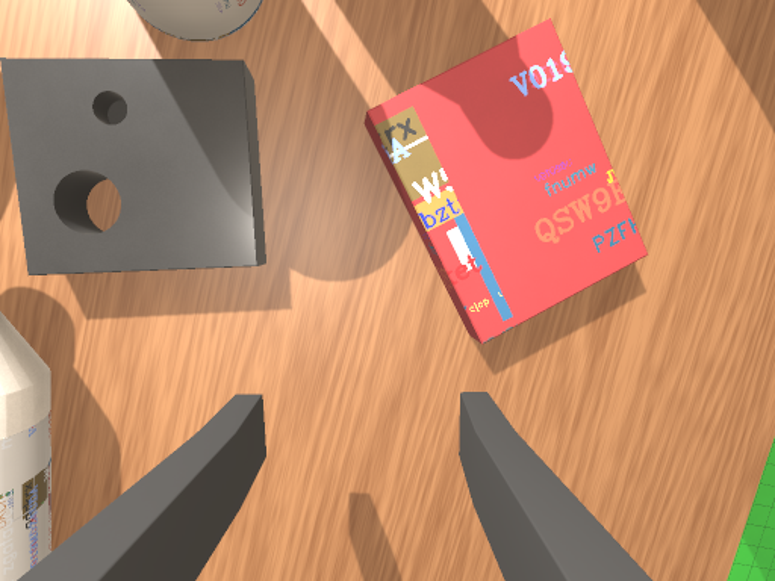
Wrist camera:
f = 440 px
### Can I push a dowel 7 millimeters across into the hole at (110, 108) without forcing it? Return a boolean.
true

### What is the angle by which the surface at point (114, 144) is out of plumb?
90°

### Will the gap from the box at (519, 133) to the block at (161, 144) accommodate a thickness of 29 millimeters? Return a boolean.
true

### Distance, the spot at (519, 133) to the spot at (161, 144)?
156 millimeters

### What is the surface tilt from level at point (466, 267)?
0°

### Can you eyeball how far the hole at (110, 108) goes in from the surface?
12 millimeters

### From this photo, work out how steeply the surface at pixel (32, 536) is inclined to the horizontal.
86°

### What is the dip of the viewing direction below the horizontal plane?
81°

